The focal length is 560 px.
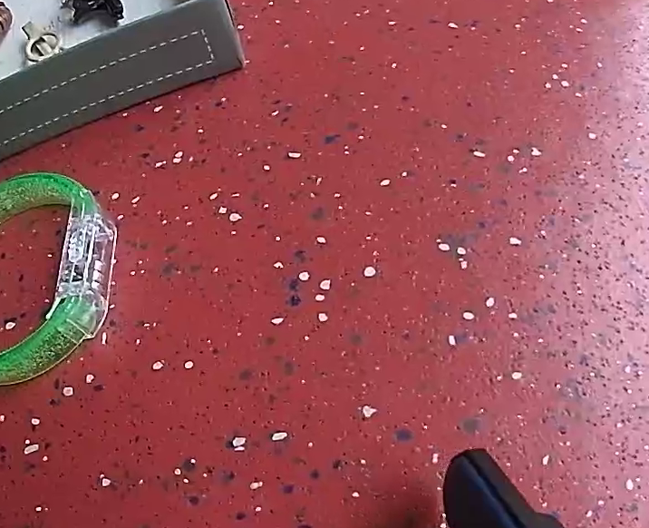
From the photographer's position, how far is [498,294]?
0.149m

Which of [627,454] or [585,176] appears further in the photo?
[585,176]

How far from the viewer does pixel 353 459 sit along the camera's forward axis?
0.430 feet

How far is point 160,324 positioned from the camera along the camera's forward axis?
0.155 meters

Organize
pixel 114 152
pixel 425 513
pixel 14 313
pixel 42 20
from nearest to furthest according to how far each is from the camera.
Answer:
pixel 425 513 < pixel 14 313 < pixel 114 152 < pixel 42 20

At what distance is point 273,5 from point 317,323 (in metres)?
0.151

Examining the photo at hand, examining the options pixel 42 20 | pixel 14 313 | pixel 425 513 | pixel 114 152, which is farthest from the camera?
pixel 42 20

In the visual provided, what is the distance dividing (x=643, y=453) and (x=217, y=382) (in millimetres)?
117

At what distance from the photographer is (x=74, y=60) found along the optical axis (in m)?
0.175

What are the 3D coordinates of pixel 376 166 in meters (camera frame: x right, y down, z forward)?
(0.017, -0.031, 0.175)

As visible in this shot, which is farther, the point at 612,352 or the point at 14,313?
the point at 14,313

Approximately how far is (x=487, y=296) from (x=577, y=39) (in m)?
0.127

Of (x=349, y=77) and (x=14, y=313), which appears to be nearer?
(x=14, y=313)

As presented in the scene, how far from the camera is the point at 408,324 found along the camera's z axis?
14.8 centimetres

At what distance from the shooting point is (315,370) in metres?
0.144

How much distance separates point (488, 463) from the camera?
103 millimetres

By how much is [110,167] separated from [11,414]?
0.094 meters

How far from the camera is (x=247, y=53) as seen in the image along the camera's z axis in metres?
0.211

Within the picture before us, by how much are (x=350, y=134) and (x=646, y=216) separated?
0.335 feet

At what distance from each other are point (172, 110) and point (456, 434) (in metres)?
0.150

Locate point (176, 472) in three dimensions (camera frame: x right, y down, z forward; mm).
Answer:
(-37, 54, 133)

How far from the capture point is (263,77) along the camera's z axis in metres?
0.202

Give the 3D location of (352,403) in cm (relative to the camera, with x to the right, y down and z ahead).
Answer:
(0.8, 3.5, 13.8)
